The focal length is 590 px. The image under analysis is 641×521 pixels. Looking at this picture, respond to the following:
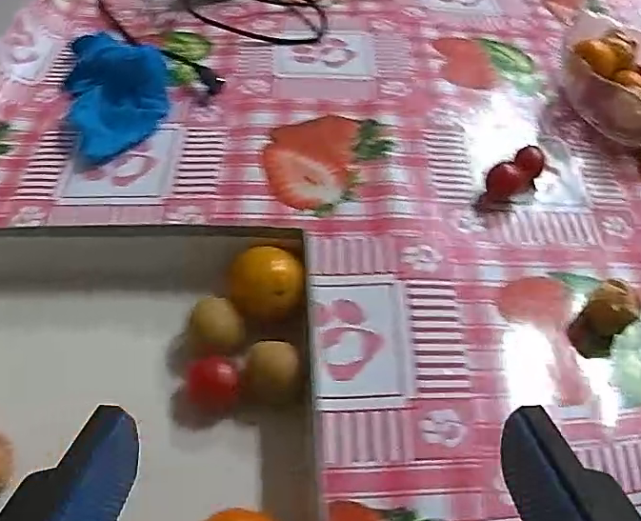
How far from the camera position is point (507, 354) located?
26.5 cm

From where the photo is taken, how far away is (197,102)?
378mm

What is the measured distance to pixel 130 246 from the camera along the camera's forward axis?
267 mm

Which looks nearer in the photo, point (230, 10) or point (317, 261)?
point (317, 261)

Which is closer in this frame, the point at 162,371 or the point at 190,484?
the point at 190,484

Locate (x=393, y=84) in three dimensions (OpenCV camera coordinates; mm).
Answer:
(51, -123, 394)

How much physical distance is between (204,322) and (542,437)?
6.78 inches

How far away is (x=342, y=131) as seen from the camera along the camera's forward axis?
1.183ft

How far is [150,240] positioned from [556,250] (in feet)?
0.70

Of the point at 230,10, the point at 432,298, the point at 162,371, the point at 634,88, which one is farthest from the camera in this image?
the point at 230,10

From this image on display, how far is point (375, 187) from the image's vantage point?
1.083ft

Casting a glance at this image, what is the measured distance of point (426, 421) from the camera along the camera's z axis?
24.3 cm

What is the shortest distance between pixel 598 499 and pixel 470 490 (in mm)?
156

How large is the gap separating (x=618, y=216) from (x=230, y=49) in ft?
0.98

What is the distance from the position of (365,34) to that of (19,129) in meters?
0.27

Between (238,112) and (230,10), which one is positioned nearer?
(238,112)

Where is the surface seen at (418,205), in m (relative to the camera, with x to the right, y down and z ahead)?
(0.055, -0.031, 0.323)

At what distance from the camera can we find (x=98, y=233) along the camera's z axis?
0.26m

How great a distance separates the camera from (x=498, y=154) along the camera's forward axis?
354 mm

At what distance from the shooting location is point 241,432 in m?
0.23

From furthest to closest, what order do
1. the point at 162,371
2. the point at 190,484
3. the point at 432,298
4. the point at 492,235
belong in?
1. the point at 492,235
2. the point at 432,298
3. the point at 162,371
4. the point at 190,484

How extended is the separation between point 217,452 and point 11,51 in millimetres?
347

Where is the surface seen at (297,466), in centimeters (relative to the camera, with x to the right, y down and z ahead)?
(-0.9, 8.4, 22.8)
